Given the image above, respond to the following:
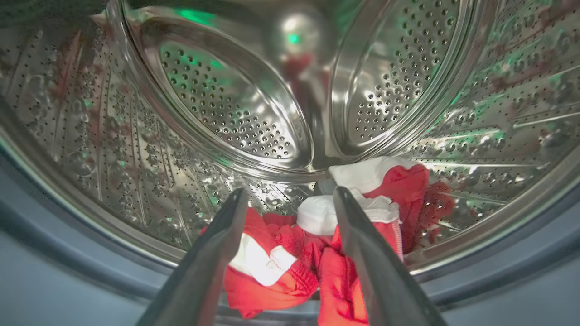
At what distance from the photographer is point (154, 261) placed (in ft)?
0.587

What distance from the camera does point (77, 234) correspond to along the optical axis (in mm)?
146

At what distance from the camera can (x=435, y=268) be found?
163mm

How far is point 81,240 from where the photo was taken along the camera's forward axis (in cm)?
14.7

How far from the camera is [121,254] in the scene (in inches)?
6.56

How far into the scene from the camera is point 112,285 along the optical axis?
0.151 m

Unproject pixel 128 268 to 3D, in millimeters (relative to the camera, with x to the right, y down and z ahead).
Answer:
(-126, 84, 166)

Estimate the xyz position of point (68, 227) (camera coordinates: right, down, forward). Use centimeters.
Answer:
(-15.1, 4.6, 14.2)

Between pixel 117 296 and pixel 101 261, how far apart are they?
0.028 metres

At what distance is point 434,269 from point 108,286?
0.237 metres

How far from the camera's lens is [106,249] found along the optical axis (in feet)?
0.524

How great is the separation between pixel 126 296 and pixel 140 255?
31 mm

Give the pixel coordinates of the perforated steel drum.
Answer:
[226,113]

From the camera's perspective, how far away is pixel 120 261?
0.538 ft
